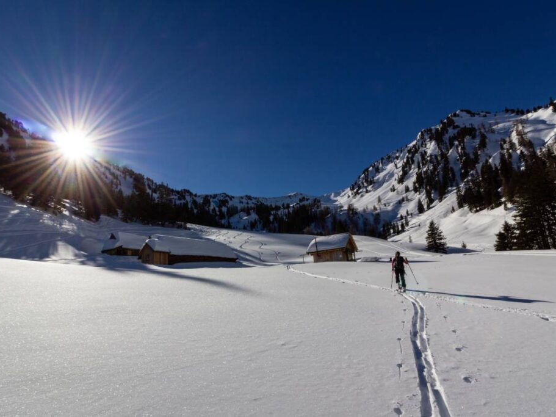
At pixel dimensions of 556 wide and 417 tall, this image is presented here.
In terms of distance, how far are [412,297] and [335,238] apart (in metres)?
39.5

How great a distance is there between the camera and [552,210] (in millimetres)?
35264

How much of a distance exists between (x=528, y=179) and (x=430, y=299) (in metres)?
40.5

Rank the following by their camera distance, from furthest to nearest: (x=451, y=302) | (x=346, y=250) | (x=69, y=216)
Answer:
(x=69, y=216) → (x=346, y=250) → (x=451, y=302)

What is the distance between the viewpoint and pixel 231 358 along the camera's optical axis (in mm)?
4307

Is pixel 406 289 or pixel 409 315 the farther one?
pixel 406 289

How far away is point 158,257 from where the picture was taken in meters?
43.2

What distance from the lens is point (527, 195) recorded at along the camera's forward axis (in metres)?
36.1

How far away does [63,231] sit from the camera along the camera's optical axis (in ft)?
188

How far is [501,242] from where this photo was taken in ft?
152

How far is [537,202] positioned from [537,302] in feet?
122

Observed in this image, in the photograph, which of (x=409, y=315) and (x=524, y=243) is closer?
(x=409, y=315)

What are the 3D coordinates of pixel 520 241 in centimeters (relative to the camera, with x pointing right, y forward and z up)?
(3455, 3951, -470)

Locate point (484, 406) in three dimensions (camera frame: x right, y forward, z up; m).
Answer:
(2.28, 3.08, -2.18)

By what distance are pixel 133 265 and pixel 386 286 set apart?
27.2 m

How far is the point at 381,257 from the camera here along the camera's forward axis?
55839 mm

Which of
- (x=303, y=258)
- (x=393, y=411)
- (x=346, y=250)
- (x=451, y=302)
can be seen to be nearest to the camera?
(x=393, y=411)

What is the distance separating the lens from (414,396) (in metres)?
3.31

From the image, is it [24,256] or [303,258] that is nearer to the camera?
[24,256]

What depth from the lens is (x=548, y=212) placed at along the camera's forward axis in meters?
35.3

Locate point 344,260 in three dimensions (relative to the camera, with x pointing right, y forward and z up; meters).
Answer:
(11.24, 47.76, -8.73)

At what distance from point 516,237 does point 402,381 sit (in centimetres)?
4897

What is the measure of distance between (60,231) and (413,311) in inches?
2620
